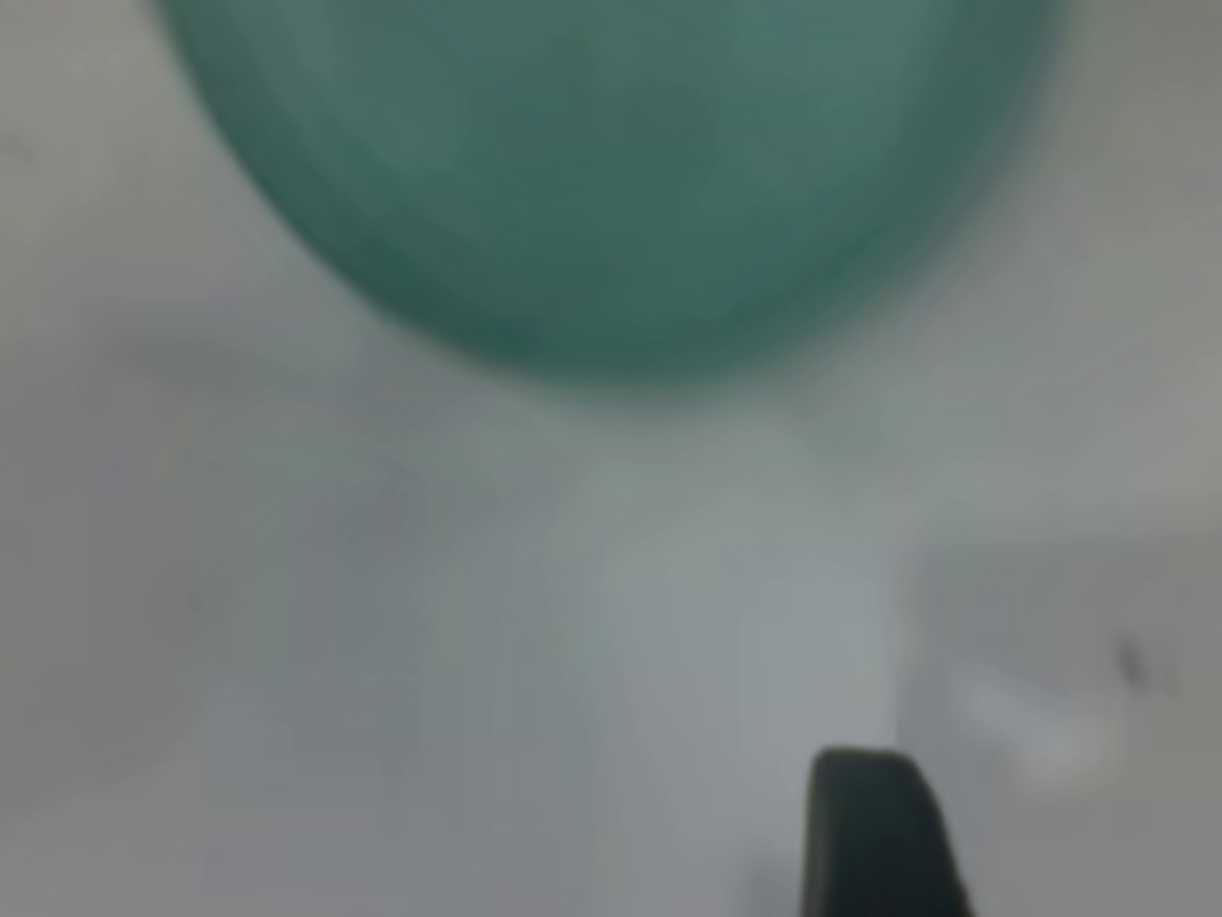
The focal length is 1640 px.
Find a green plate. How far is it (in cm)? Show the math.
Location: (602, 68)
Opposite edges: (195, 91), (1029, 91)
Span in pixels = 1029 - 195 = 834 px
Actual span: about 17.0 cm
Depth = focal length * actual span / span in pixels = 1640 * 17.0 / 834 = 33.4 cm
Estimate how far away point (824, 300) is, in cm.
31.9
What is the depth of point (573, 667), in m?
0.32
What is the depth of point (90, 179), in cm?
35.9
